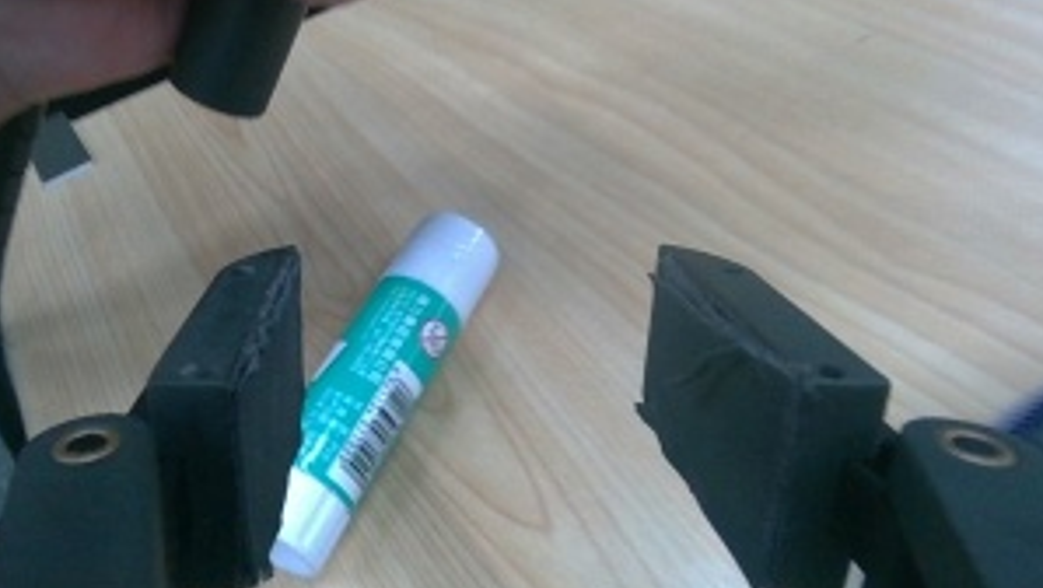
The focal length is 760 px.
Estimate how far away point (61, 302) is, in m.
0.25
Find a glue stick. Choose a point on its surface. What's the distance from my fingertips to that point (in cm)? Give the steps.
Where the fingertips would meet: at (471, 306), depth ≈ 11.2 cm
Glue stick: at (383, 358), depth ≈ 17.7 cm
Ahead = object depth - fingertip depth = 17.7 - 11.2 = 6.5 cm
Right of the fingertips ≈ -1.5 cm
Down from the fingertips ≈ 1.6 cm
Distance = sqrt(ahead^2 + right^2 + down^2) = sqrt(6.5^2 + (-1.5)^2 + 1.6^2) = 6.9 cm
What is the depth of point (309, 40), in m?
0.34
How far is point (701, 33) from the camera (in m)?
0.29
